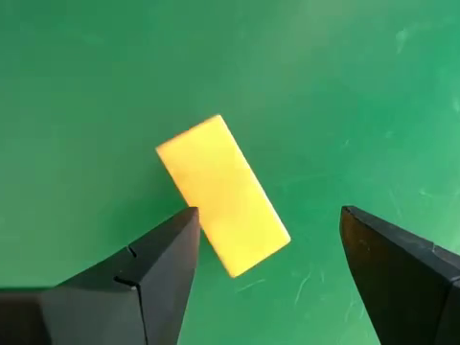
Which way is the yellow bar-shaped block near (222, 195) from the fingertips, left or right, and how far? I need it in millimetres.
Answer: Left: 20 millimetres
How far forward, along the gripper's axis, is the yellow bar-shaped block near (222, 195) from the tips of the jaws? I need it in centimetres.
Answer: 1.2 centimetres
